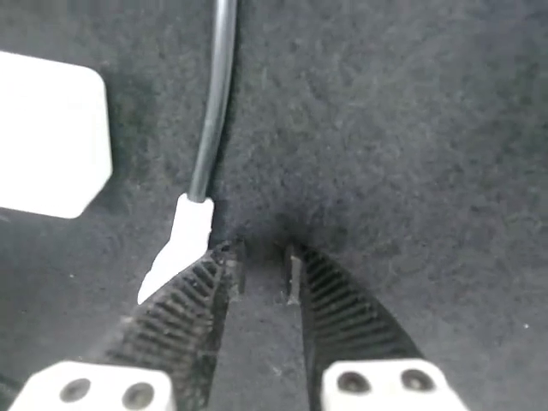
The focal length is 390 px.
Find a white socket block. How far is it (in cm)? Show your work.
Position in the image: (56, 162)
Opposite edges: (56, 62), (56, 216)
Apparent span = 216 - 62 = 154 px
Actual span: about 3.4 cm
Distance = focal length * actual span / apparent span = 390 * 3.4 / 154 = 8.6 cm
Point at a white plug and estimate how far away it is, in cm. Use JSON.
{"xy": [185, 247], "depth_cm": 11.3}
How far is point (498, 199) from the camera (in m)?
0.103
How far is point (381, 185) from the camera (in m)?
0.102
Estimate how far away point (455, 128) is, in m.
0.092
